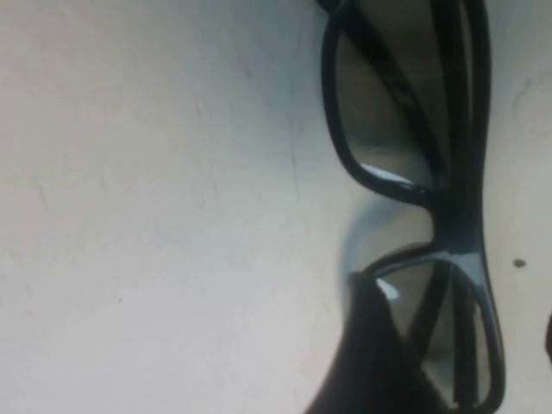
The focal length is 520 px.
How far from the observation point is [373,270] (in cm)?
18.4

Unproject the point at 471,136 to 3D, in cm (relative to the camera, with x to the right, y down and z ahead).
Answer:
(6.4, -2.7, 17.1)

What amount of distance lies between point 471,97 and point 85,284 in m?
0.145

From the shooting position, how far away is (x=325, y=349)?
0.197 m

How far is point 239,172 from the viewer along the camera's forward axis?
0.178 meters

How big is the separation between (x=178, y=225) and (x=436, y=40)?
4.10 inches

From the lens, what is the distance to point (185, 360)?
196 millimetres

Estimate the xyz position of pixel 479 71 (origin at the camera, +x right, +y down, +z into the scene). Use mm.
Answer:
(66, -47, 168)

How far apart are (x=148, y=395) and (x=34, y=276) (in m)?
0.061

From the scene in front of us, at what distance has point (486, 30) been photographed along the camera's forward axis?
16.7 centimetres

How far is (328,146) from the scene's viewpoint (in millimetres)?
175

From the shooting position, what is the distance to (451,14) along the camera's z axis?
0.165 m

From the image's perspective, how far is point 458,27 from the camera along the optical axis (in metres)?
0.166

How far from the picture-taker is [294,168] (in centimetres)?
17.8

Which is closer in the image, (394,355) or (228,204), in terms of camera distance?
(394,355)

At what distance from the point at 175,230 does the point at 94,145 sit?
0.128 ft

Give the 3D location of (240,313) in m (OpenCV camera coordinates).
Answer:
(-0.013, 0.035, 0.192)

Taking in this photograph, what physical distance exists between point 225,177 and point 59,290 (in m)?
0.072

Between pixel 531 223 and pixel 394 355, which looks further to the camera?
pixel 531 223

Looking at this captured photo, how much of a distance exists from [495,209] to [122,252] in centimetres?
13.1

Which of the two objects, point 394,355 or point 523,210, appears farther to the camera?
point 523,210
